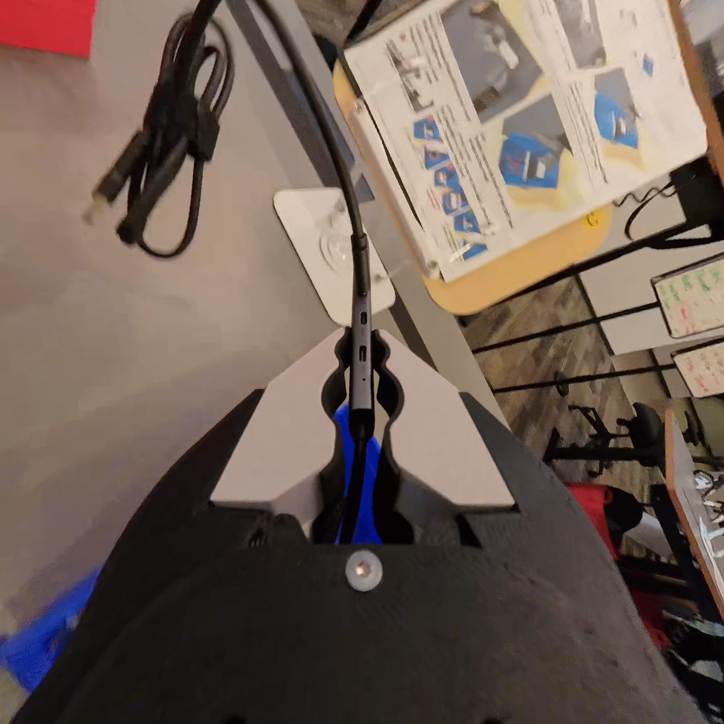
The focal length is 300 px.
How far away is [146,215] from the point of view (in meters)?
0.143

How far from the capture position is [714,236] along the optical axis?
3.944ft

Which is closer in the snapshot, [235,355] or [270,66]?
[235,355]

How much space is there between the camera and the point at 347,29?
195.7 cm

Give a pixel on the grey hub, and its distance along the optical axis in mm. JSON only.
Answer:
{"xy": [361, 376], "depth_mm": 111}

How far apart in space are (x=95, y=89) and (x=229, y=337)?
1.006 feet

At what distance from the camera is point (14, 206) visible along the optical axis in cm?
27.5

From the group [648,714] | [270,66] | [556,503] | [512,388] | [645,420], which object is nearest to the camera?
[648,714]

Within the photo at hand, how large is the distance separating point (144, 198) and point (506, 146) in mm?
385

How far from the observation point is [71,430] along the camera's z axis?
266 mm

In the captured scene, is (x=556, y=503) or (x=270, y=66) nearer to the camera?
(x=556, y=503)

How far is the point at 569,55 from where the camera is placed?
33.9cm

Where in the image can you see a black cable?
(313, 98)

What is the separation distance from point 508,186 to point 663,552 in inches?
141.06

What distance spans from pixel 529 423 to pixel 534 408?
180 mm

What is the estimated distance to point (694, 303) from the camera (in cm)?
107.5

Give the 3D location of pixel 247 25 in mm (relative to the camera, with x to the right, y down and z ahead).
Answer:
(-190, -556, 502)

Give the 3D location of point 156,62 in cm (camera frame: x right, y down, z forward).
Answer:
(-26.4, -38.3, 38.9)

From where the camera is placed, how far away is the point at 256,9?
1.714 feet
